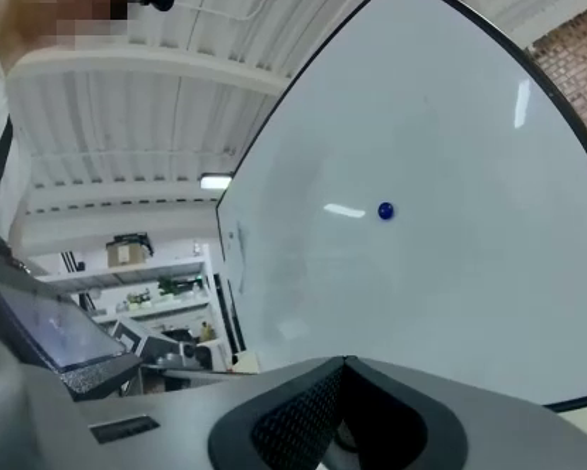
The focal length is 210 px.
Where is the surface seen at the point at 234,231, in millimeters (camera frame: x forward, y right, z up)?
(1019, -278, 17)

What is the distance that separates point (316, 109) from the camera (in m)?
0.551

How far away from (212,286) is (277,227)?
6.805ft

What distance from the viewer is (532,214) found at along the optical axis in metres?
0.176

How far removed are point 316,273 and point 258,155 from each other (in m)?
0.534

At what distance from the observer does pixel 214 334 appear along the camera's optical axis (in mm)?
2375

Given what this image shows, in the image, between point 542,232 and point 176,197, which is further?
point 176,197

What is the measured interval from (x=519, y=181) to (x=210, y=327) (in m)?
2.824

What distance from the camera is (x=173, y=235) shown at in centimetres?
308.7

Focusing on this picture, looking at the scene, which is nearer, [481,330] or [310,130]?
[481,330]

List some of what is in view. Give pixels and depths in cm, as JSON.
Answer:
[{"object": "magnet", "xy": [384, 211], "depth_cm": 38.0}, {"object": "whiteboard", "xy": [477, 299], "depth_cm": 23.9}]

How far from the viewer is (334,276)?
491 mm

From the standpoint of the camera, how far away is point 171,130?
2094mm

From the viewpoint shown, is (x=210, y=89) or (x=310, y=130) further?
(x=210, y=89)

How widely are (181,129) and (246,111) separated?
0.703 meters

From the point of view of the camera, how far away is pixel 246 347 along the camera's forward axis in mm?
990

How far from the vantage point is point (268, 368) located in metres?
0.822

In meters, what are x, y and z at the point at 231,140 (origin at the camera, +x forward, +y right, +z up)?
(2.469, -0.756, 1.093)
